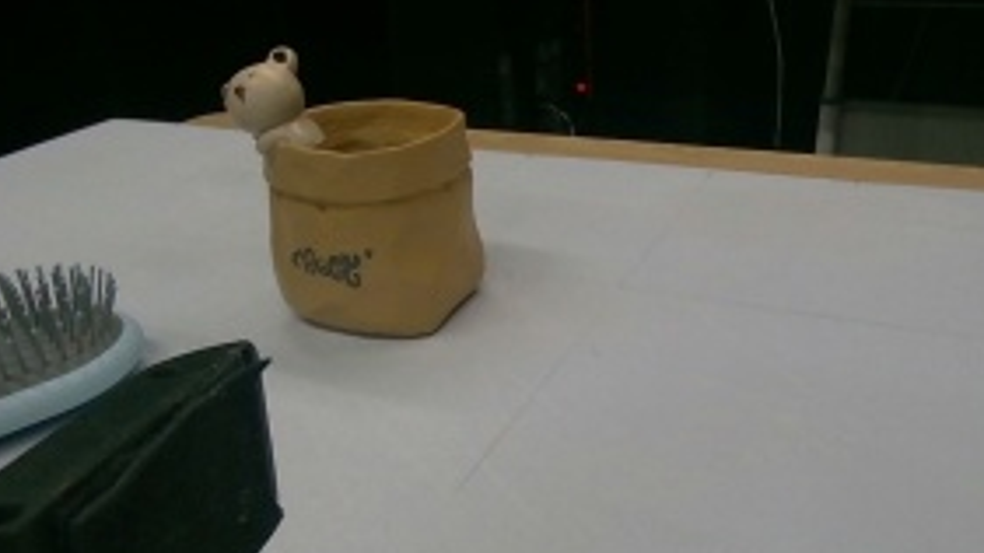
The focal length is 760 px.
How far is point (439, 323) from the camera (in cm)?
30.4
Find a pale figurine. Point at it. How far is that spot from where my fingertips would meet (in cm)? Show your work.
Where the fingertips would meet: pixel (639, 390), depth ≈ 11.2 cm
Pale figurine: pixel (257, 92), depth ≈ 26.5 cm
Forward = object depth - fingertip depth = 26.5 - 11.2 = 15.3 cm
Right of the fingertips ≈ -12.2 cm
Down from the fingertips ≈ -9.5 cm
Distance = √(forward² + right² + down²) = √(15.3² + (-12.2)² + (-9.5)²) = 21.8 cm
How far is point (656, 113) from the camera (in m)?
1.821
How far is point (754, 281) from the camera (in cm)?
32.6
